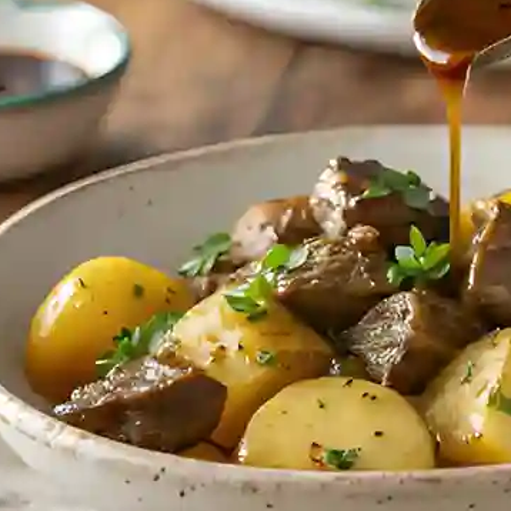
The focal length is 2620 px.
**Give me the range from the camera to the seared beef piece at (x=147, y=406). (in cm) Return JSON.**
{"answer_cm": 70}

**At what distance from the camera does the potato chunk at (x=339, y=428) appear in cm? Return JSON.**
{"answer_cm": 69}

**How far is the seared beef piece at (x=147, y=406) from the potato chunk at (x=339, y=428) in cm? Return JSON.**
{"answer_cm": 5}

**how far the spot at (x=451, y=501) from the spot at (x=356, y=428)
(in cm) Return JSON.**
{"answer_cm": 5}

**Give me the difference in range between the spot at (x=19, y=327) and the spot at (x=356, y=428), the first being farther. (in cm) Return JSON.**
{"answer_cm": 10}

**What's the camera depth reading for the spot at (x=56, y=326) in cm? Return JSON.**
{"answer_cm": 77}

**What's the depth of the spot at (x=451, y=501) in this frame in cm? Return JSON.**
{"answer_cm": 65}

